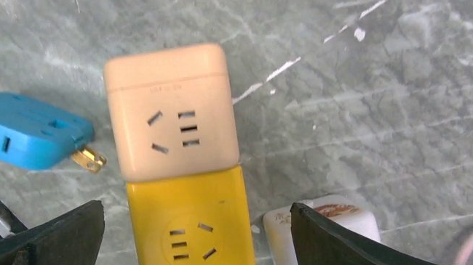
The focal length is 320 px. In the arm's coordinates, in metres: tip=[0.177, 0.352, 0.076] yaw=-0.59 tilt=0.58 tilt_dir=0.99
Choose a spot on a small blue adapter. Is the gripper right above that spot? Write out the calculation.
Small blue adapter: pixel (1, 124)
Spot straight below the gripper: (196, 204)
Offset right in the image ≈ -0.085 m
Offset up in the image ≈ 0.041 m
Image right, in the arm's axes = (cos(yaw), sin(yaw)) = (cos(-0.59), sin(-0.59)) = (0.831, -0.556)
Image up, in the arm's axes = (-sin(yaw), cos(yaw)) = (0.556, 0.831)
Move = offset right × image right + offset up × image up = -0.085 × (0.831, -0.556) + 0.041 × (0.556, 0.831) = (-0.048, 0.081) m
Goal = tip + move = (0.177, 0.352) + (-0.048, 0.081) = (0.129, 0.433) m
Distance to move = √((-0.048)² + 0.081²) = 0.094 m
Lined up (within 0.02 m)? 0.094 ≥ 0.02, so no
